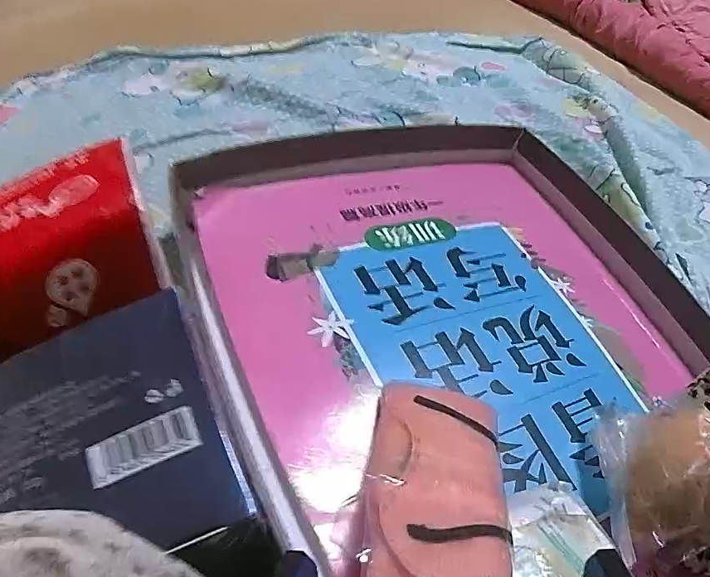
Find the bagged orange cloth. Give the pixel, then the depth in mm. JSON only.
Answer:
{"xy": [440, 503], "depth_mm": 126}

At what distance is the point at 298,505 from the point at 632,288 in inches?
8.46

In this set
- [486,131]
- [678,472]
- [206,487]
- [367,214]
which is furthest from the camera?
[486,131]

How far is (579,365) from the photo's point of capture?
0.711ft

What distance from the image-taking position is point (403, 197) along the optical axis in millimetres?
287

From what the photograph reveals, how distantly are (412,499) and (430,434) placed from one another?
31 mm

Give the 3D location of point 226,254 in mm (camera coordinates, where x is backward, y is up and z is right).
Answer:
(-240, 18, -61)

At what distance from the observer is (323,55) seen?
18.00 inches

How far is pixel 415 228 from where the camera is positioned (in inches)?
10.65

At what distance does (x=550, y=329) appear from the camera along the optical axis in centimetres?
23.0

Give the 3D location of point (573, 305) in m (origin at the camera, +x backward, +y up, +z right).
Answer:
(-0.245, -0.005, 0.111)

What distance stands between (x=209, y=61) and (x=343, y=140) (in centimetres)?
23.9

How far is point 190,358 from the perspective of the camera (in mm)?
129

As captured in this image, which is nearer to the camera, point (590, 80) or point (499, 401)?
point (499, 401)

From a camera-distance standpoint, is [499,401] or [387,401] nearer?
[387,401]

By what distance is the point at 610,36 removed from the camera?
642 mm

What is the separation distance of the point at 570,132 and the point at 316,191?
8.65 inches

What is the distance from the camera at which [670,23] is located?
2.259 ft
